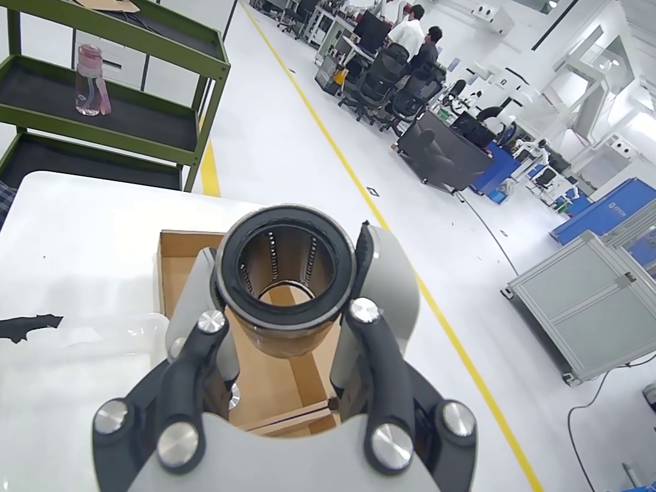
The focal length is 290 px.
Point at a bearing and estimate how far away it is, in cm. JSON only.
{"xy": [285, 328], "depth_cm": 9.5}
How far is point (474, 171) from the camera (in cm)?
327.2
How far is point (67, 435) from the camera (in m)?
0.31
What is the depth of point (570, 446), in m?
1.55
